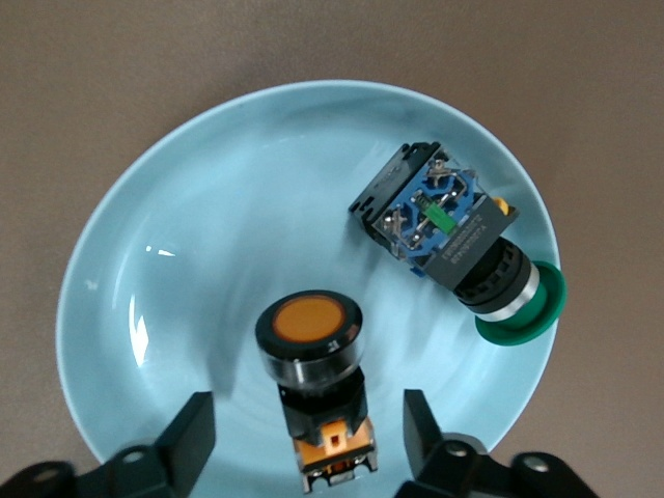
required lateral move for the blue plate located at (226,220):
left
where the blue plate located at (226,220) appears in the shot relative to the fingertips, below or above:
above
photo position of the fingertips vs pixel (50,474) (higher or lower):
higher
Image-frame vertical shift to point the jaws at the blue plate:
up
